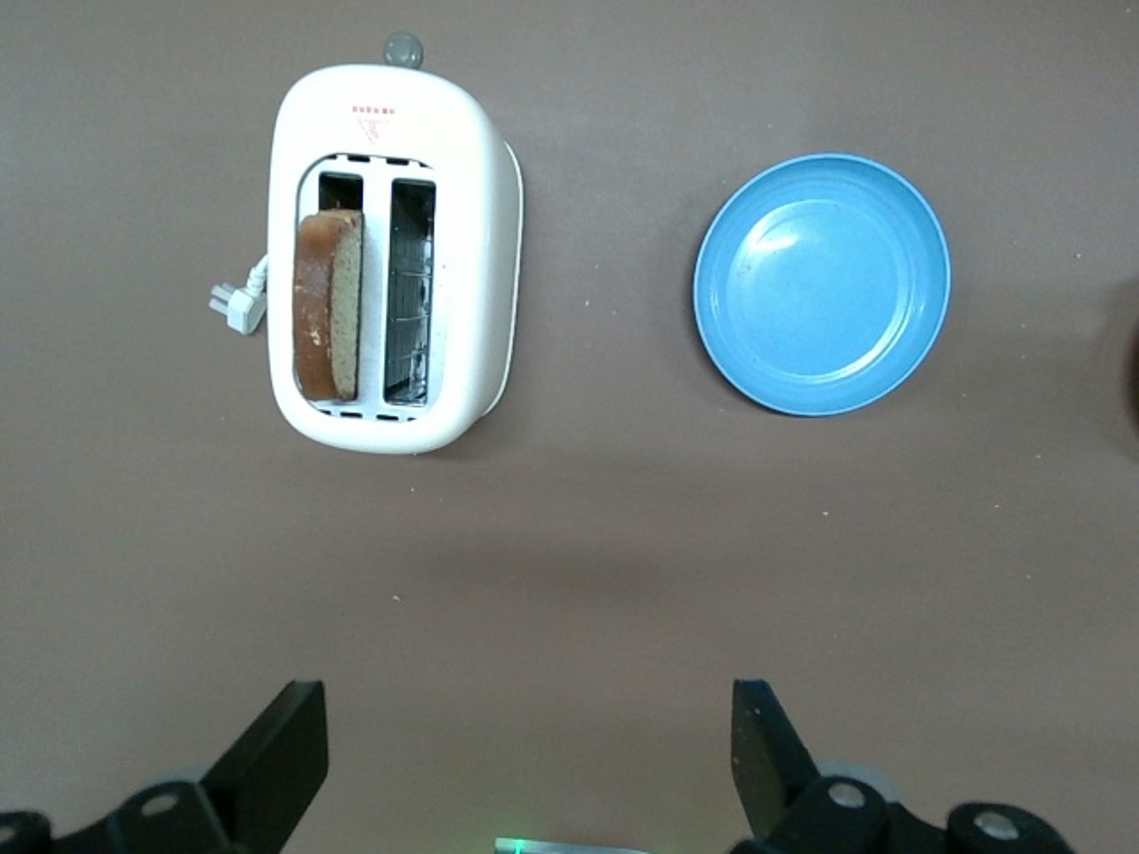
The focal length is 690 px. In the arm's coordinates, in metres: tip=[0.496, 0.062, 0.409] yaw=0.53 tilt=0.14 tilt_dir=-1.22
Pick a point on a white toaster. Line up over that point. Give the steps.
White toaster: pixel (383, 267)
Spot straight below the gripper: (574, 398)
Gap right in the picture: about -0.106 m
Gap up in the picture: about 0.105 m
Picture right, in the arm's axes = (cos(yaw), sin(yaw)) = (cos(0.53), sin(0.53)) = (0.863, 0.506)
Picture up, in the arm's axes = (-sin(yaw), cos(yaw)) = (-0.506, 0.863)
Move = gap right * picture right + gap up * picture up = -0.106 * (0.863, 0.506) + 0.105 * (-0.506, 0.863) = (-0.145, 0.037) m
New position = tip + move = (0.496, 0.062) + (-0.145, 0.037) = (0.351, 0.099) m
Length of the move = sqrt((-0.145)^2 + 0.037^2) = 0.150 m
Lined up already (within 0.02 m)? 0.150 >= 0.02, so no
